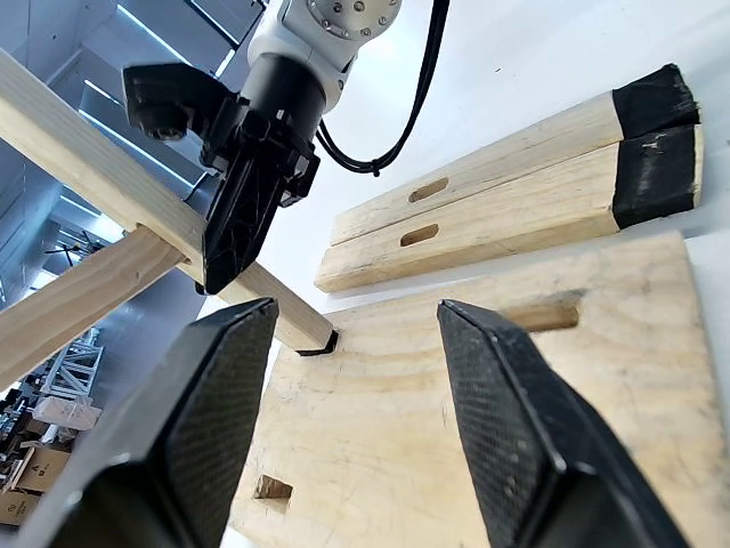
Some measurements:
From where this photo was taken, how far away is the spot at pixel (x=197, y=365) (centimeters)?
6.1 cm.
From where this photo was taken, how far away is the spot at pixel (x=351, y=491) (centimeters)?
16.7 cm.
From where this photo was taken, how far away is the spot at pixel (x=199, y=232) (centimeters)?
20.1 cm.
From where this photo was taken, how far away is the spot at pixel (x=237, y=312) (centimeters)?
8.0 cm.
From where this photo was taken, how far away is the spot at pixel (x=485, y=153) (centimeters)?
22.1 cm.
From where this photo was taken, how far away is the spot at pixel (x=176, y=225) (centimeters)?
19.6 cm.
